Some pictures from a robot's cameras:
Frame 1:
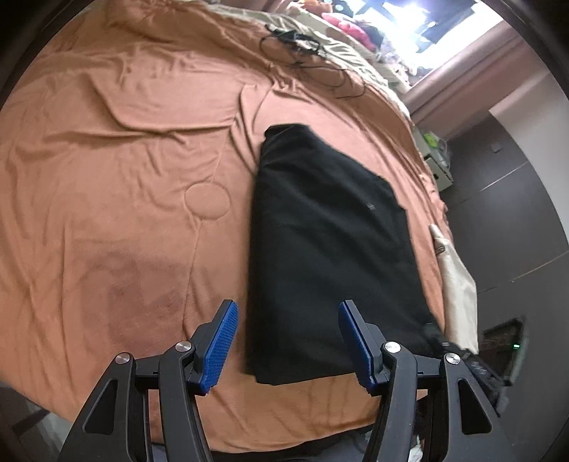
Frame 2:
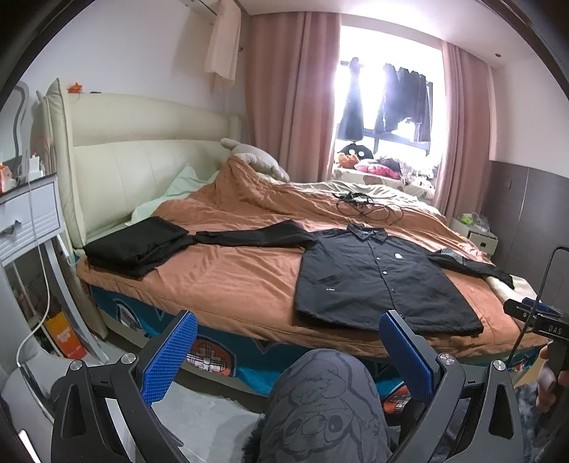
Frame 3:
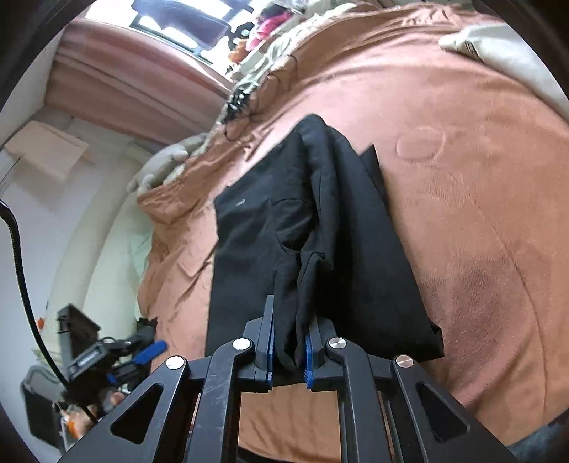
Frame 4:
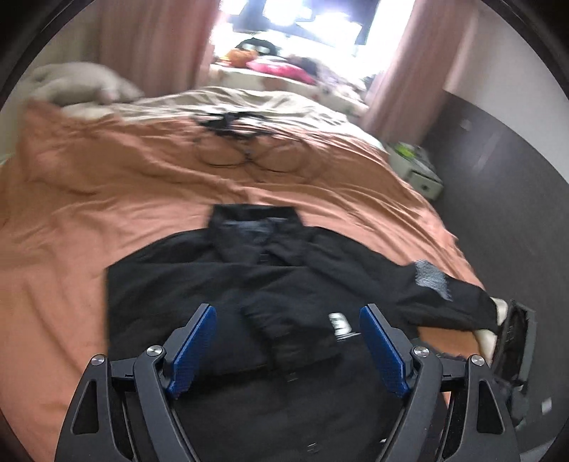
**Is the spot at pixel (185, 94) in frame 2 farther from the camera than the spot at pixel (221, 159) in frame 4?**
yes

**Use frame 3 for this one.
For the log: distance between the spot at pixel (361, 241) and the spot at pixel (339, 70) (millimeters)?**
468 mm

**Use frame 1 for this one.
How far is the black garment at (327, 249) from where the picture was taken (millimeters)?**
224 mm

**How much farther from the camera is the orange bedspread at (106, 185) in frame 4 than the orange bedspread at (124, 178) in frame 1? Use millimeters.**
173 mm

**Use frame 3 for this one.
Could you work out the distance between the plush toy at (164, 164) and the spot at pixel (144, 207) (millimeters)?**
279 mm

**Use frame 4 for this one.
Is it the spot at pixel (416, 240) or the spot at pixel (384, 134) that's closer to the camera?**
the spot at pixel (416, 240)

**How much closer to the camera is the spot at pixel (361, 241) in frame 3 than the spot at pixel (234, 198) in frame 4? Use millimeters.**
311 mm

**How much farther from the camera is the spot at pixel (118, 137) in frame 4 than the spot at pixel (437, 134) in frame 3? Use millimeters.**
232 mm

